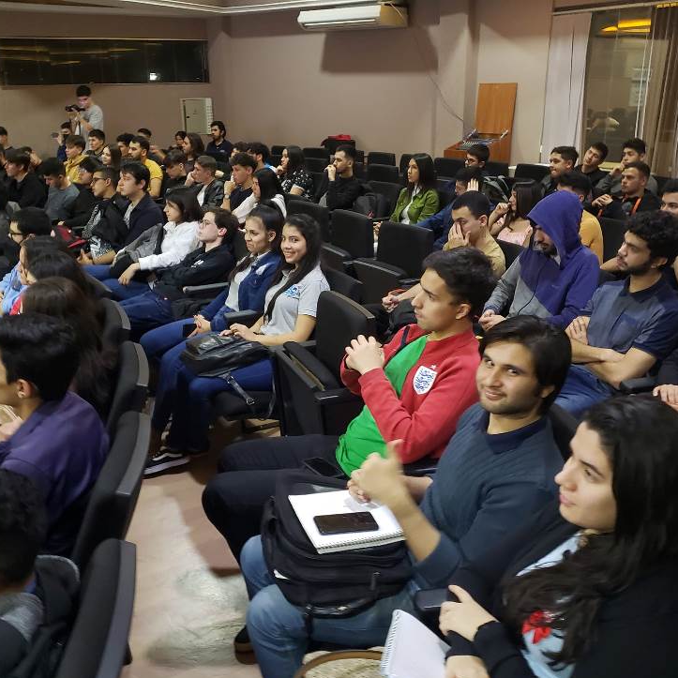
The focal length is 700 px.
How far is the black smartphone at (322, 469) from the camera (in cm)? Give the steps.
Edge pixels: (305, 460), (345, 477)
Physical span across the view ≈ 13.6 cm
Span in pixels = √((345 − 305)² + (477 − 460)²) = 43 px
Depth = focal length × physical span / span in pixels = 700 × 13.6 / 43 = 221.4 cm
